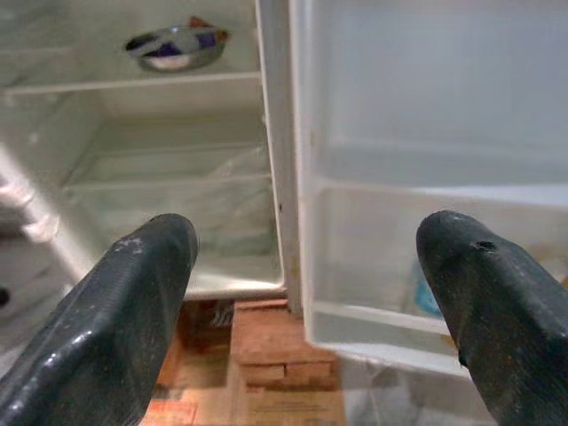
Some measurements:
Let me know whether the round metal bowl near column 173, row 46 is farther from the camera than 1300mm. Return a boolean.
false
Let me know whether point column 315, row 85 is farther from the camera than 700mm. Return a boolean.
false
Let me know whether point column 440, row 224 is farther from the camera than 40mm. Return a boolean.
true
